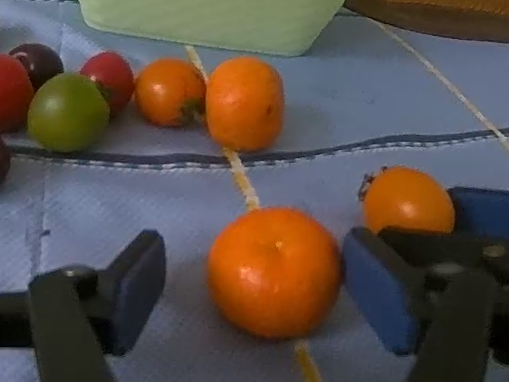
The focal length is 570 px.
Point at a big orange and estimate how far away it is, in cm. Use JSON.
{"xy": [274, 267], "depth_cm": 14.8}
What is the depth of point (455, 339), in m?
0.07
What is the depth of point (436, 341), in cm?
7.5
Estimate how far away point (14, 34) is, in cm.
27.4
